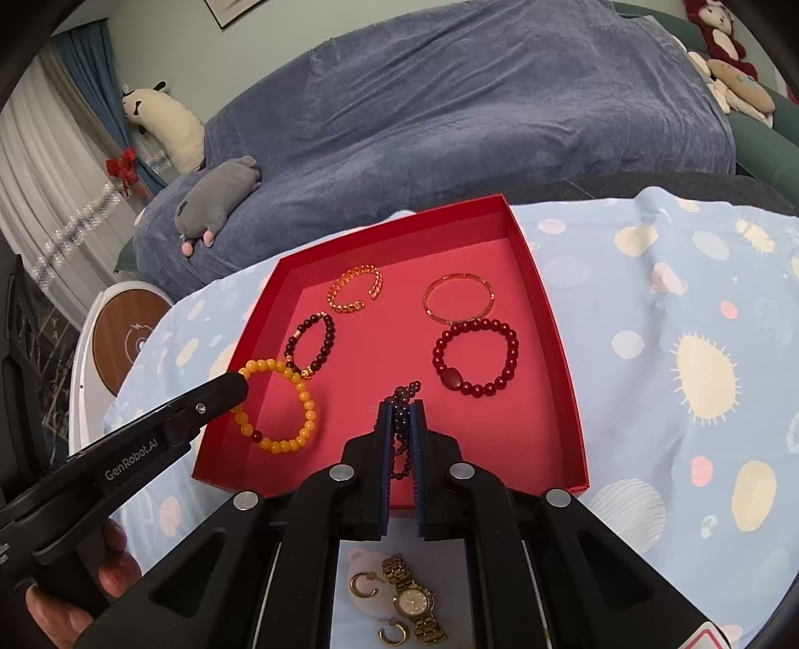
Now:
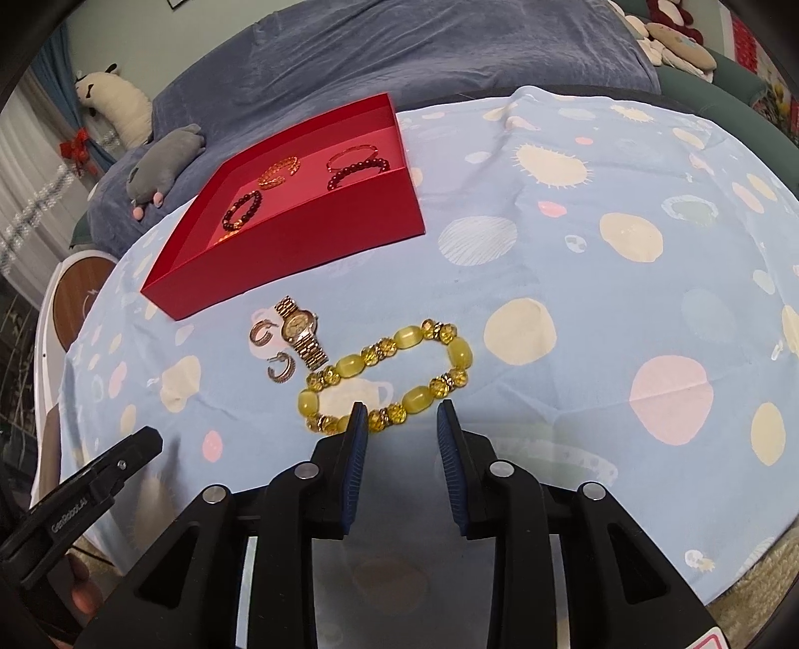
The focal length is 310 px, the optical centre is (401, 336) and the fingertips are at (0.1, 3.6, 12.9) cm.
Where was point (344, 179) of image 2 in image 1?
[453, 347]
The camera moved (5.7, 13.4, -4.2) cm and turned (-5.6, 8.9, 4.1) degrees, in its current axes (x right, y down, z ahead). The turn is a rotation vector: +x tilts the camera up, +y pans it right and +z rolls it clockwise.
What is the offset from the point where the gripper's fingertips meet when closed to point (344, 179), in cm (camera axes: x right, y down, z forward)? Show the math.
In image 1: (453, 347)
Lens distortion: too large to triangulate
Depth ≈ 26.9 cm
Right of the camera ≈ -5.5 cm
Down from the camera ≈ -15.1 cm
Offset = (right, down, depth) - fingertips = (-5.5, -15.1, 26.9) - (0.1, 3.6, 12.9) = (-5.6, -18.7, 14.0) cm
Between the fingers? no
